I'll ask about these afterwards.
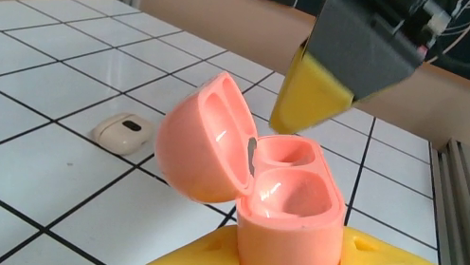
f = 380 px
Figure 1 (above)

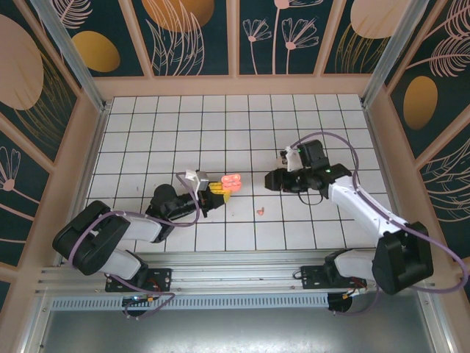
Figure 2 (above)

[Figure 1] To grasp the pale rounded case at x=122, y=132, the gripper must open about 4.5 centimeters.
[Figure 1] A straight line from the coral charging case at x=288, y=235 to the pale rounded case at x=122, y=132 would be 32.4 centimeters long.
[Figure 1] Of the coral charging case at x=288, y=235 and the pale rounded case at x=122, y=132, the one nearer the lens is the coral charging case.
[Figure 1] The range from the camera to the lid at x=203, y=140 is 6.7 centimeters.
